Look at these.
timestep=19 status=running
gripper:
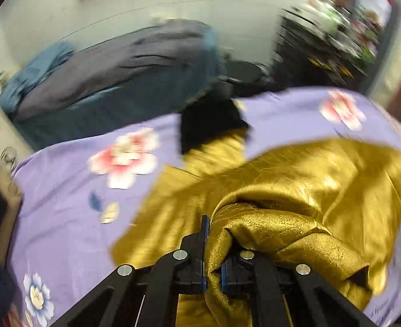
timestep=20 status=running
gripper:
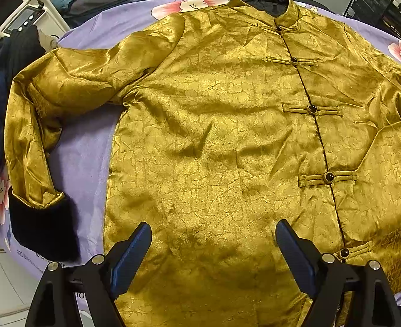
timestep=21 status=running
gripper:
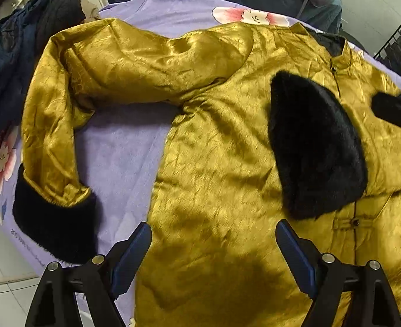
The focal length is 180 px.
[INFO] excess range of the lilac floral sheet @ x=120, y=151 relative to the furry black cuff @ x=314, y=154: 7 centimeters.
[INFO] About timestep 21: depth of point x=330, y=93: 16 centimeters.
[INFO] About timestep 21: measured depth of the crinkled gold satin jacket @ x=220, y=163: 19 centimeters.
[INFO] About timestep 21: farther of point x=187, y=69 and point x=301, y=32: Point x=301, y=32.
